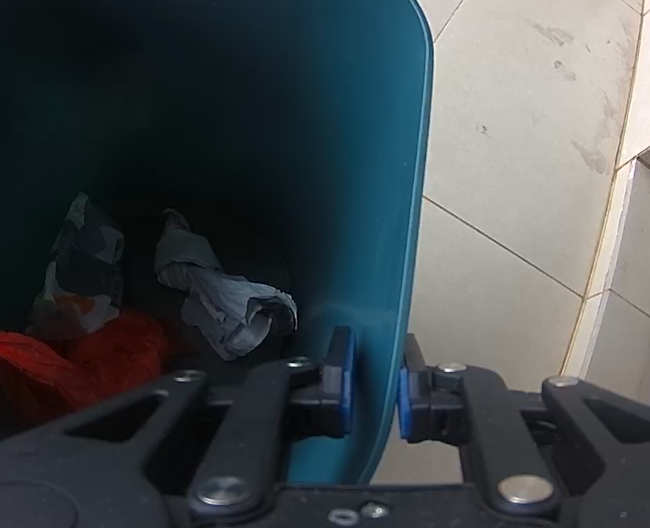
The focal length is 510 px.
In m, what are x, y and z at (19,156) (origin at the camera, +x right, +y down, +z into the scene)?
(-0.171, -0.055, 0.242)

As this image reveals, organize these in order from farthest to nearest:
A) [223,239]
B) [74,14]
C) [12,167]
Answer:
[223,239], [12,167], [74,14]

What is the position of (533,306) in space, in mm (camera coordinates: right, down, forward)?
(186, 41, 430)

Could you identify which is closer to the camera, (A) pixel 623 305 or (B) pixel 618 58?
(A) pixel 623 305

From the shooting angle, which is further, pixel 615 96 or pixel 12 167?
pixel 615 96

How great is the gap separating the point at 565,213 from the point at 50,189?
45.2cm

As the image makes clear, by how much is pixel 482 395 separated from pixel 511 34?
0.577 meters

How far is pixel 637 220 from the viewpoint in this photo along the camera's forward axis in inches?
17.48

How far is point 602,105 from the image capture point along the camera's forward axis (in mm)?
536

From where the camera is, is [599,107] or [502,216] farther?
[599,107]

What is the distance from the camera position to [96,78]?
9.30 inches

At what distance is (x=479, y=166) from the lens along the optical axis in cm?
46.6

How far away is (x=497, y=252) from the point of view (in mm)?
440

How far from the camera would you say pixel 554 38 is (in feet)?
1.831

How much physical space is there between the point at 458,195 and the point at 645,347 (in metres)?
0.233

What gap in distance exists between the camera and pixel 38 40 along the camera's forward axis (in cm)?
20.4

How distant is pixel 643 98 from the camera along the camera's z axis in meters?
0.514

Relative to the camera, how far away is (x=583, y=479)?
65mm

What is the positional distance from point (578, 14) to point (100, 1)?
650 millimetres

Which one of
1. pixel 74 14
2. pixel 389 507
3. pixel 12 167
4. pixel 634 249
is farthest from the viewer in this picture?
pixel 634 249

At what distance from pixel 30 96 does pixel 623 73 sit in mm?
678

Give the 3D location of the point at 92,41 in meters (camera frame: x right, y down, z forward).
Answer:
(-0.118, -0.106, 0.215)

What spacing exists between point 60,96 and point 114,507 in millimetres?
248
